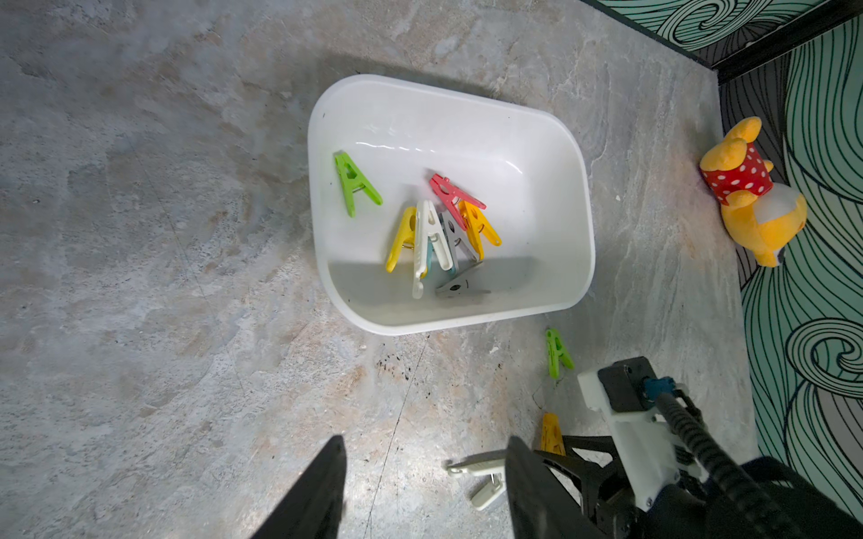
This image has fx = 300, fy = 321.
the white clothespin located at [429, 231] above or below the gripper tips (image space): Above.
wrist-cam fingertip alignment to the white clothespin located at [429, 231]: 4 millimeters to the right, 1 millimeter up.
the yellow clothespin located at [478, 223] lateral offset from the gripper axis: 51 millimeters to the right.
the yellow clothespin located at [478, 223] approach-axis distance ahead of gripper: 221 millimeters.
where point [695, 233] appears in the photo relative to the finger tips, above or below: Above.
